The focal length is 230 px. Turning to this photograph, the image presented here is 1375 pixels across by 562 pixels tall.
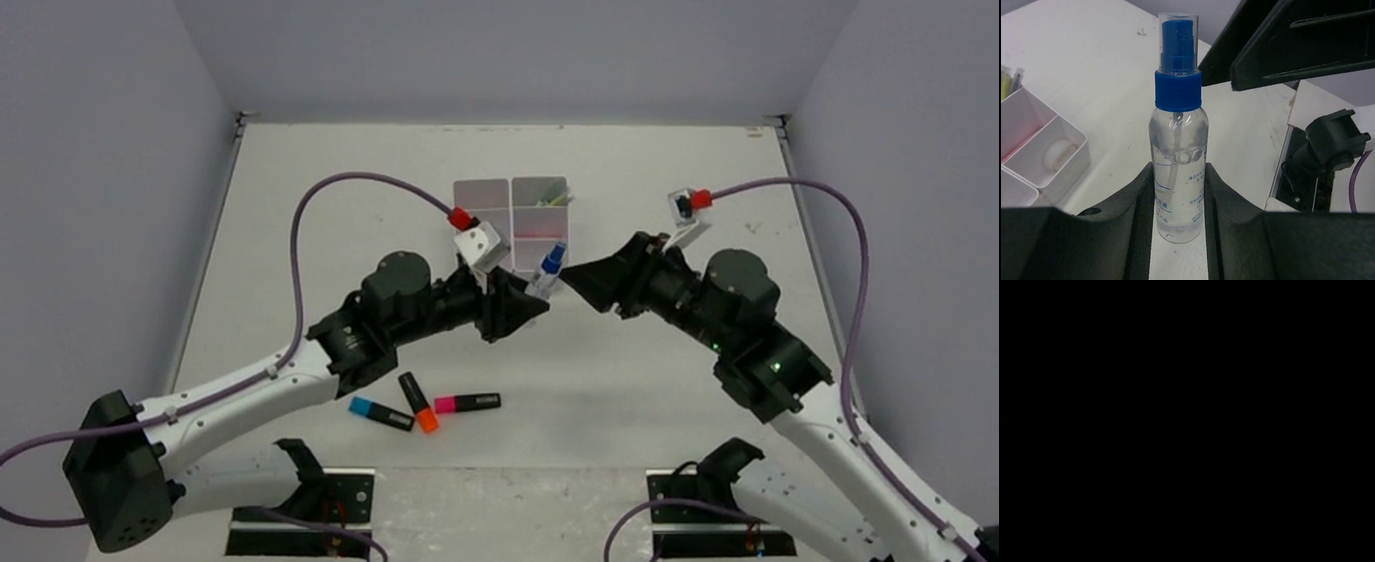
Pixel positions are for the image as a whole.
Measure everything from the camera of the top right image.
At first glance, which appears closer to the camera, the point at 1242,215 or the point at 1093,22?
the point at 1242,215

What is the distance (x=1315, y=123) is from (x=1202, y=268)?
0.298 meters

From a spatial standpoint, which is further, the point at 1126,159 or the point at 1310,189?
the point at 1310,189

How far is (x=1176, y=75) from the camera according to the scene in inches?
3.94

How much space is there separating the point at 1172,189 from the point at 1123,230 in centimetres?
5.4

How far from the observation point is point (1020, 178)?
0.872 ft

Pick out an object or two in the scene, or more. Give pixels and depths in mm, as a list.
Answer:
- blue-capped spray bottle [1177,134]: 107 mm

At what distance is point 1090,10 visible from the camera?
0.596 meters

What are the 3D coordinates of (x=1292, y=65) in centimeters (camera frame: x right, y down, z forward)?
(4.6, -3.5, 10.4)

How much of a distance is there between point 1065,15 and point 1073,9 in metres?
0.036

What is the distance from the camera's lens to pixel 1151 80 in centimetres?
51.6

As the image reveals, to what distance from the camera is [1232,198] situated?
8.7 cm

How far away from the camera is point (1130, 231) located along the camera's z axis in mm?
76

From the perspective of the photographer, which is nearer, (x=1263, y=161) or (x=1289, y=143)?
(x=1263, y=161)

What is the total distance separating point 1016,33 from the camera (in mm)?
492

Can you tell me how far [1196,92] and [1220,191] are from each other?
4.6 cm

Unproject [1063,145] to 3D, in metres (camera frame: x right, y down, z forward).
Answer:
(-0.193, 0.006, 0.339)

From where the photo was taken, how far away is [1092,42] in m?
0.534
